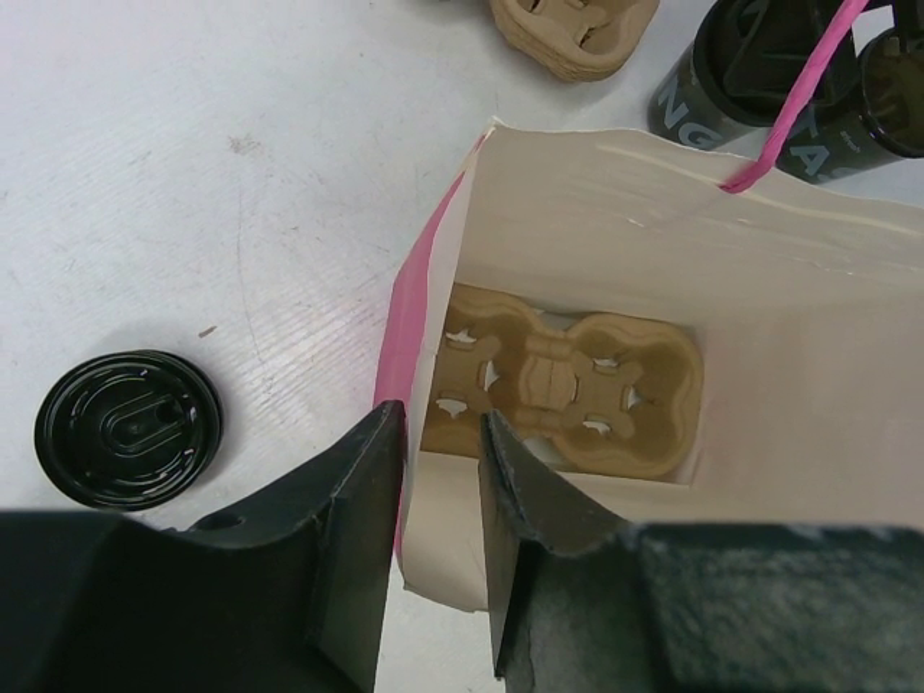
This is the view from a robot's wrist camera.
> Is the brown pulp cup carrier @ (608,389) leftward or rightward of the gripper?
right
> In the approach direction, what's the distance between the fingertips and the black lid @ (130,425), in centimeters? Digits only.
9.0
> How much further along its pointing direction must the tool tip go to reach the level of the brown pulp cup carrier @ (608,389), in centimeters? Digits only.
14.5
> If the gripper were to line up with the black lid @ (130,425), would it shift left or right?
left
